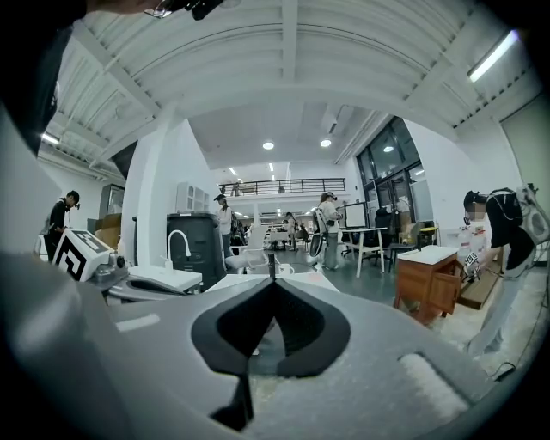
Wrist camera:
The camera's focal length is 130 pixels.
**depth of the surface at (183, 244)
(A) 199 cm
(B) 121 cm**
(B) 121 cm

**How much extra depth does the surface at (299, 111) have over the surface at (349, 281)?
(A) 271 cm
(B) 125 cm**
(A) 271 cm

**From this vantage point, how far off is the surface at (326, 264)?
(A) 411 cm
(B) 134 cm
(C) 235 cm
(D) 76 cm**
(C) 235 cm

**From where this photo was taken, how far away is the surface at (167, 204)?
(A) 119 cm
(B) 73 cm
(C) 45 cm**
(A) 119 cm

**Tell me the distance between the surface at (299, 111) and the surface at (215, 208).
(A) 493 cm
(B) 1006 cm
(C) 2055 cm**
(A) 493 cm

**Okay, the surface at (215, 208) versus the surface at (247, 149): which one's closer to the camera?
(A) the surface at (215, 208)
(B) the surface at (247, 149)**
(A) the surface at (215, 208)

